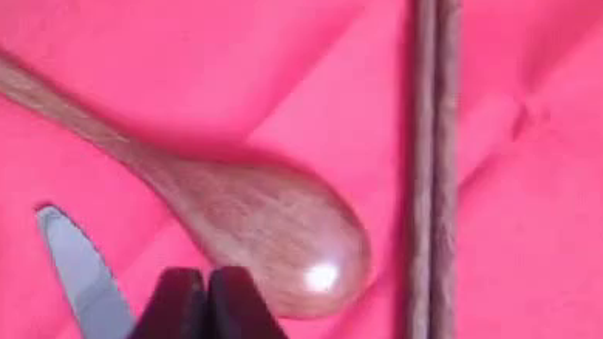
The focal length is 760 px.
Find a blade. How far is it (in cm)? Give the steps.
Position in the image: (102, 313)
Edges: (66, 290), (110, 273)
Span in pixels = √((110 - 66)² + (290 - 273)²) = 47 px
True span ≈ 1.5 cm
Distance = focal length × true span / span in pixels = 760 × 1.5 / 47 = 24.3 cm
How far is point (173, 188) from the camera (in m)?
0.23
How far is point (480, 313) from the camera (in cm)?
21.0
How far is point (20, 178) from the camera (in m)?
0.24
